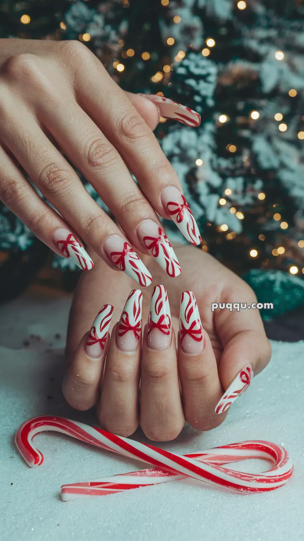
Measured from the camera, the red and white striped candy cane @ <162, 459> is 32 cm away.
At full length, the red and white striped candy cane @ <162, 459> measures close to 12 cm.
